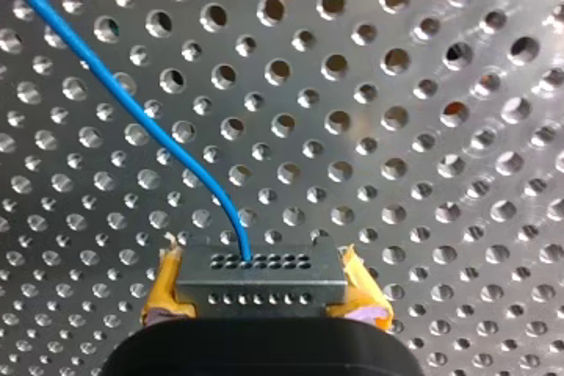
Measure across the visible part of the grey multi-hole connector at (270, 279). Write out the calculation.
True span: about 4.0 cm
Opposite edges: (177, 281), (343, 278)
Span in the image = sqrt((343 - 177)^2 + (281 - 278)^2) = 166 px
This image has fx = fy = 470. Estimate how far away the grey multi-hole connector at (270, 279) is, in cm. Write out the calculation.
Distance from the camera = focal length * true span / span in the image = 470 * 4.0 / 166 = 11.3 cm
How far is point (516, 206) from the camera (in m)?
0.182
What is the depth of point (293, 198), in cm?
19.4
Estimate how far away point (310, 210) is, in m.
0.196
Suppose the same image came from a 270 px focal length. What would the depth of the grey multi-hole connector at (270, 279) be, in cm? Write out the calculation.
Distance from the camera = focal length * true span / span in the image = 270 * 4.0 / 166 = 6.5 cm
